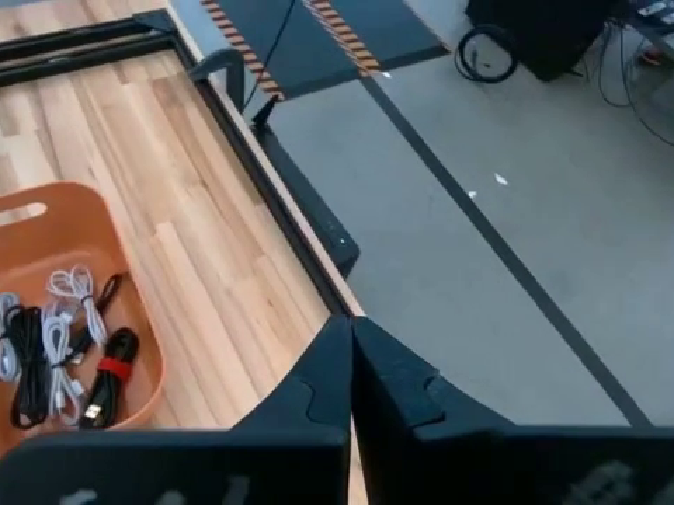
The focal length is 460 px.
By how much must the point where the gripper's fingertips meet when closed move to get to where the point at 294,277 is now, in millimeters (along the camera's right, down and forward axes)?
(-63, 15, 514)

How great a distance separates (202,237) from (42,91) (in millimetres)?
364

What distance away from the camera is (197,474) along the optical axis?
0.04 metres

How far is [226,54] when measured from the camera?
74.9 centimetres

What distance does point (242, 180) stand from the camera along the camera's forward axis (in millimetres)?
684

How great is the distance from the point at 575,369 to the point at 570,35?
1.61 meters

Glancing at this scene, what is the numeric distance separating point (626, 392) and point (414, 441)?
198.8 cm

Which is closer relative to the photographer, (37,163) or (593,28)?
(37,163)

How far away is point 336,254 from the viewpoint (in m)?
1.08

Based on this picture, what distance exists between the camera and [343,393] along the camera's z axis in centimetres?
6.9

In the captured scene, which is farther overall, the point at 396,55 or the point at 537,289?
the point at 396,55

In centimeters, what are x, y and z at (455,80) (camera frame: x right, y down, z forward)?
(59.2, -86.5, 234.3)

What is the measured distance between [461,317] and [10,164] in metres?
1.45

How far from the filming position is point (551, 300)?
1811mm

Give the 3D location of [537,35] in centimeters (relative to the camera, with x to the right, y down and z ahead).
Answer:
(100.8, -109.7, 237.4)

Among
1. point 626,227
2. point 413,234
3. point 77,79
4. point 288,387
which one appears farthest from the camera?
point 626,227

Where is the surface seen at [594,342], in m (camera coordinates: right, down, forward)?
(0.960, 0.340, 1.764)

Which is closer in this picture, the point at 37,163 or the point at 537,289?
the point at 37,163

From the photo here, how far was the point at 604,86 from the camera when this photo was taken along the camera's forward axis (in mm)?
2580

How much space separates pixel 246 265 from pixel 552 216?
5.802ft

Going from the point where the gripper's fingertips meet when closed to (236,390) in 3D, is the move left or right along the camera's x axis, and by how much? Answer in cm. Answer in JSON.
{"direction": "left", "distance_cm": 12.3}

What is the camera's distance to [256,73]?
6.741 ft

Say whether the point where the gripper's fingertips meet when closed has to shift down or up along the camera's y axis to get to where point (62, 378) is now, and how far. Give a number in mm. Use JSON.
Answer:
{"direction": "down", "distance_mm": 116}

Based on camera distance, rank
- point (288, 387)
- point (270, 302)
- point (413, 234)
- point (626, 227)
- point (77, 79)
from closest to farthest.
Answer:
1. point (288, 387)
2. point (270, 302)
3. point (77, 79)
4. point (413, 234)
5. point (626, 227)

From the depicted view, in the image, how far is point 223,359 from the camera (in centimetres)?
54.8

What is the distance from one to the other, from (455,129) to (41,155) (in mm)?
1865

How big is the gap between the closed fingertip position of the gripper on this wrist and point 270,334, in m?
0.48
